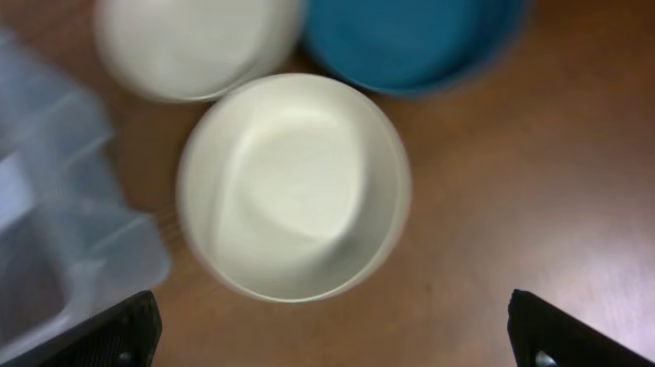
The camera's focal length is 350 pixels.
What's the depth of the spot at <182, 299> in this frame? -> 35.8 cm, roughly.
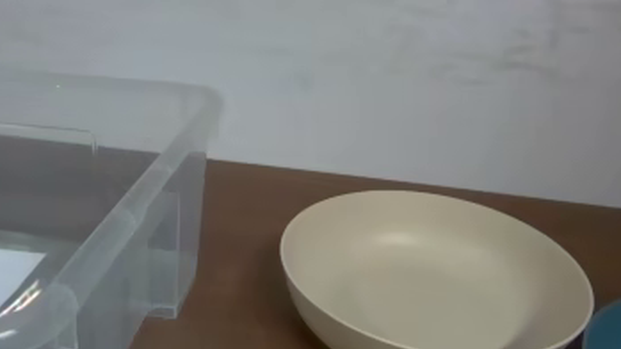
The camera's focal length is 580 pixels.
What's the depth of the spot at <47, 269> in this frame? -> 41.1 cm, roughly.
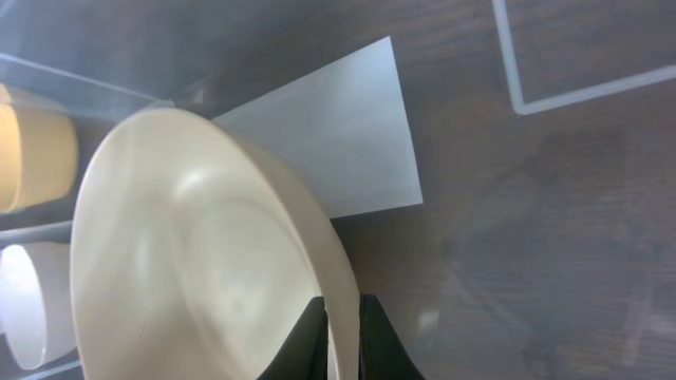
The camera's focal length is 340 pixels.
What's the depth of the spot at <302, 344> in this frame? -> 6.7 cm, roughly.
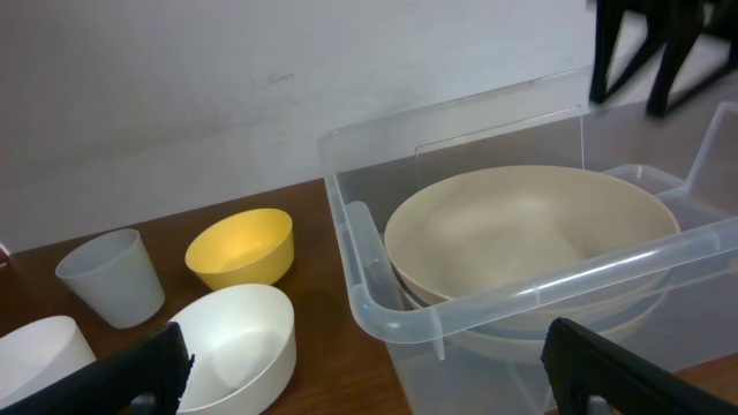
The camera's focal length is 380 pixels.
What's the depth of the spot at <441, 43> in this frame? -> 56.0 cm, roughly.
